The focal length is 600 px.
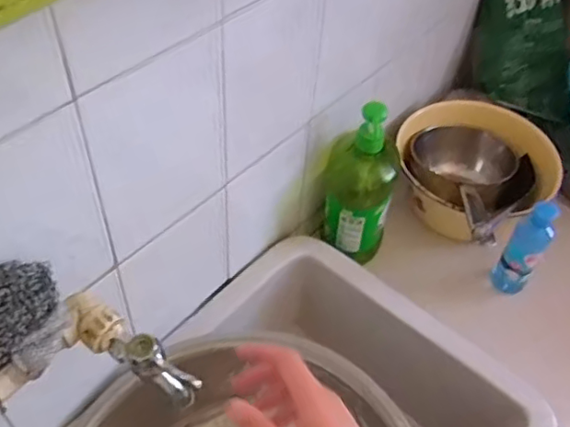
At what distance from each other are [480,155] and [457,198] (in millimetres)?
129

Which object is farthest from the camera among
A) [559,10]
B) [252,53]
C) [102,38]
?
[559,10]

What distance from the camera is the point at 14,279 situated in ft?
1.431

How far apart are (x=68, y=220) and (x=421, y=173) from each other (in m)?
0.556

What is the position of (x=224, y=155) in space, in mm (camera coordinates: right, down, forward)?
(-62, -59, 615)

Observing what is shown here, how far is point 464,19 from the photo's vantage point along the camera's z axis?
0.958 metres

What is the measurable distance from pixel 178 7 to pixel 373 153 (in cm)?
37.4

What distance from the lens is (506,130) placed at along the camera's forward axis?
92.0cm

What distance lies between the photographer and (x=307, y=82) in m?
0.668

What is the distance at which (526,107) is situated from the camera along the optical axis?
101.7cm

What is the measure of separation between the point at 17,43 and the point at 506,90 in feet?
2.685

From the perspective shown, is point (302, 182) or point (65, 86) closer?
point (65, 86)

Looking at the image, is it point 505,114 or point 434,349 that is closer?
point 434,349

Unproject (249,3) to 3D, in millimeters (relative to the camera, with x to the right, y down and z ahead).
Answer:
(-31, -180, 516)

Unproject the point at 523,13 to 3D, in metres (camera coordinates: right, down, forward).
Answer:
(0.373, -0.313, 0.941)

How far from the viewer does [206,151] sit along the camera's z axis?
60.0cm

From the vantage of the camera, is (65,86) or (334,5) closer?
(65,86)

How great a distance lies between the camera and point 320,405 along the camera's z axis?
0.416 metres

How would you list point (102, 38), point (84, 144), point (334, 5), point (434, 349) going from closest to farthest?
point (102, 38) → point (84, 144) → point (334, 5) → point (434, 349)

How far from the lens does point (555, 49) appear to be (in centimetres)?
102.0

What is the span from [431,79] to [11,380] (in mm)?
760

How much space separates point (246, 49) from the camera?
55.4 cm

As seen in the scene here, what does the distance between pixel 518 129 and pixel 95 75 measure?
685mm
